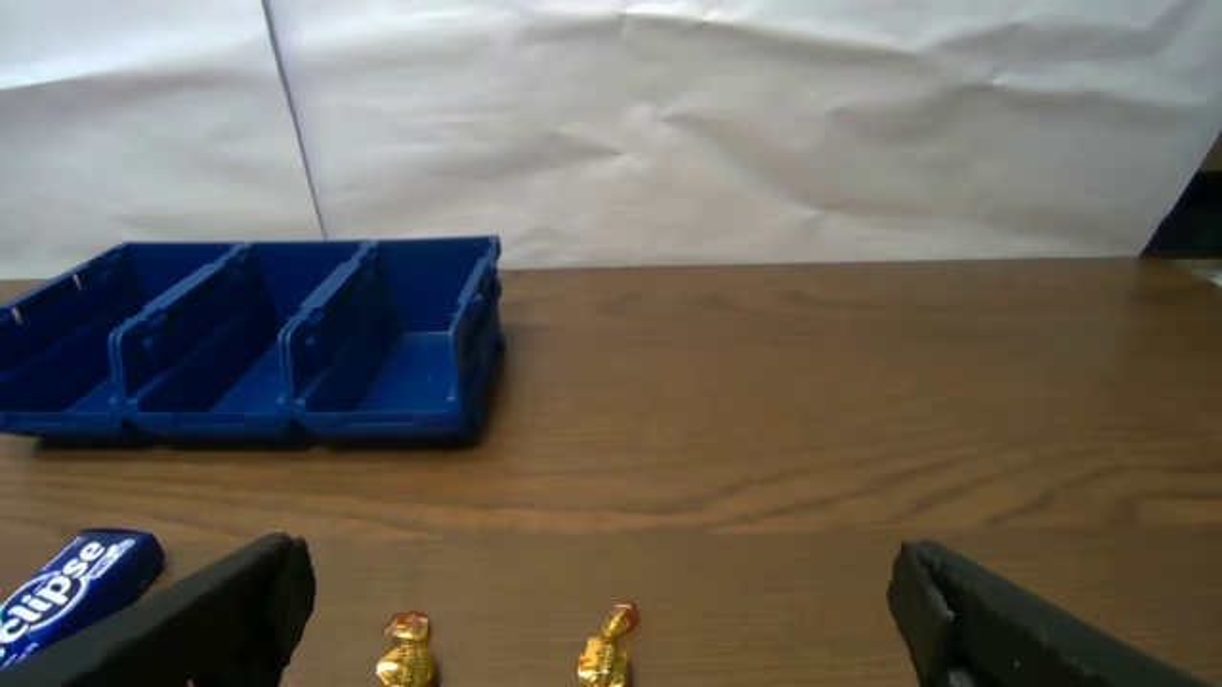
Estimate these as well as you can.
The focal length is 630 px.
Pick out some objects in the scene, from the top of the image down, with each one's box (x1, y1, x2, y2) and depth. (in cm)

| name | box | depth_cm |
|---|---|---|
| blue plastic bin | [284, 239, 504, 437] | 49.6 |
| blue plastic bin | [111, 242, 361, 437] | 41.8 |
| blue plastic bin | [0, 244, 231, 435] | 41.2 |

